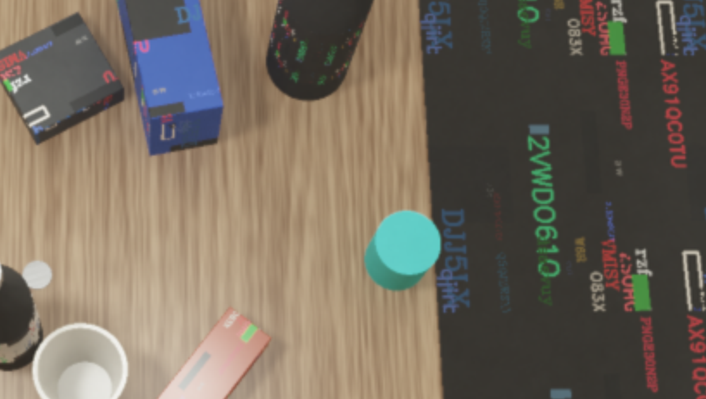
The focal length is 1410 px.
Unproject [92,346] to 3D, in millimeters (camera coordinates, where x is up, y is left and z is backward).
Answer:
(-121, 215, -1156)

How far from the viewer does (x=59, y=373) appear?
46.62 inches

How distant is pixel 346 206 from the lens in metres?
1.278

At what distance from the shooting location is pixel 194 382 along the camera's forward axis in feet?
3.852

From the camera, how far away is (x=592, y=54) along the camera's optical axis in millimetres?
2133

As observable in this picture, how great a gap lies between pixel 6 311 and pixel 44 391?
97 mm

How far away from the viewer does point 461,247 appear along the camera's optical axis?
2.015m

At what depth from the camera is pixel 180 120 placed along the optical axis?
3.913 feet

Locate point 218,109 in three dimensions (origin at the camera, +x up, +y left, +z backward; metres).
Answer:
(0.076, 0.113, -1.191)

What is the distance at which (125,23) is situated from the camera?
124.8 cm

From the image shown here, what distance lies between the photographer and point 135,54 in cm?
119.8

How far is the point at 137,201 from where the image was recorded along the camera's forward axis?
1.251 meters

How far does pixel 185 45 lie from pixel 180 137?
3.34 inches

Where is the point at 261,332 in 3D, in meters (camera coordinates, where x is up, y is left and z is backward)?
(-0.113, 0.078, -1.195)
